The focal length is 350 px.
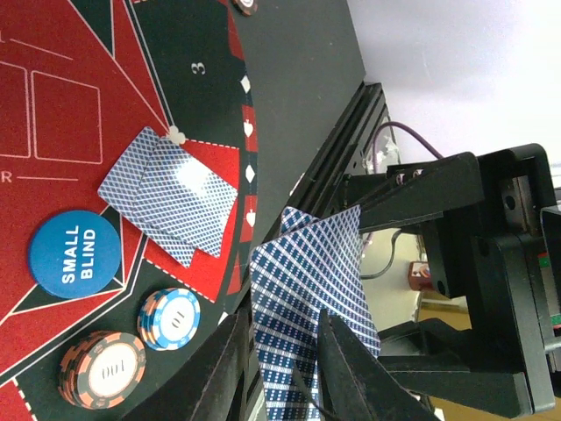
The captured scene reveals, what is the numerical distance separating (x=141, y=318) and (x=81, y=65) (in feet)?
0.512

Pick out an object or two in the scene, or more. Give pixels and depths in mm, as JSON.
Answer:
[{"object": "held cards", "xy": [307, 289], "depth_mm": 104}]

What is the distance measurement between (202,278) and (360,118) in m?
0.419

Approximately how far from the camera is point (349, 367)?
0.062m

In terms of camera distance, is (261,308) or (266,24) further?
(266,24)

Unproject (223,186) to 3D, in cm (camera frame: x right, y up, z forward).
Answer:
(-4.8, 2.2, 28.6)

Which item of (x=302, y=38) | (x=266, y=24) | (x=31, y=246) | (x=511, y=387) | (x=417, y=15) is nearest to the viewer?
(x=511, y=387)

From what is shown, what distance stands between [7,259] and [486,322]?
0.735 feet

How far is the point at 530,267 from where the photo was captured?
0.129 meters

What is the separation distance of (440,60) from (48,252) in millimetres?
650

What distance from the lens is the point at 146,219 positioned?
22.4cm

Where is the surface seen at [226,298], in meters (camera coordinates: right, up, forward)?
(-0.047, -0.072, 0.291)

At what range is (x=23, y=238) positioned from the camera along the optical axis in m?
0.170

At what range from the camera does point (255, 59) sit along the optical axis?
0.337 meters

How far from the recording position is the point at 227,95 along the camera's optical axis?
0.984ft

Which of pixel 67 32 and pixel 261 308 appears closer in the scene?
pixel 261 308

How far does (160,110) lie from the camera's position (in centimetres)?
24.1

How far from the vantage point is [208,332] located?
0.896 feet
